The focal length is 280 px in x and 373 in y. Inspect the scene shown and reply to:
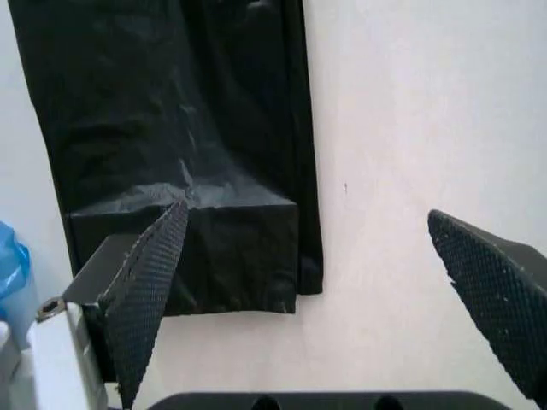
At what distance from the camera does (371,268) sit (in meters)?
0.410

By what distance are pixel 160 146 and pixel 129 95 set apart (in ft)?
0.195

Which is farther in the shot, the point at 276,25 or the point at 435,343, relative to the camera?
the point at 435,343

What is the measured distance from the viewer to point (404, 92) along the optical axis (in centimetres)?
34.0

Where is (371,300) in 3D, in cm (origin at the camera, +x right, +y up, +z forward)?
(15.6, -10.6, 42.4)

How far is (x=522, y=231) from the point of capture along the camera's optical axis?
351 millimetres

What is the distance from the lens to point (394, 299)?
415 millimetres

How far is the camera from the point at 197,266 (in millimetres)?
407

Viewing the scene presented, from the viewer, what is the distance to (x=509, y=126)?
1.065ft

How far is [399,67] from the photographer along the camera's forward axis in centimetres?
33.4

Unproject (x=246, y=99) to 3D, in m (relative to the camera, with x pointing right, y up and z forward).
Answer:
(-0.029, 0.101, 0.341)

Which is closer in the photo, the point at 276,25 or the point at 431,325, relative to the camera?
the point at 276,25

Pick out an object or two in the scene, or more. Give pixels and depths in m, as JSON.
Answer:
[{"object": "wall", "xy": [401, 128], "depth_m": 0.352}]

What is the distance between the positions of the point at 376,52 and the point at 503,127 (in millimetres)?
167

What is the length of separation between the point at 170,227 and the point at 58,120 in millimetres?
344

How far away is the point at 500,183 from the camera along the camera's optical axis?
1.124ft

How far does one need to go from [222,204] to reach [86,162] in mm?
183
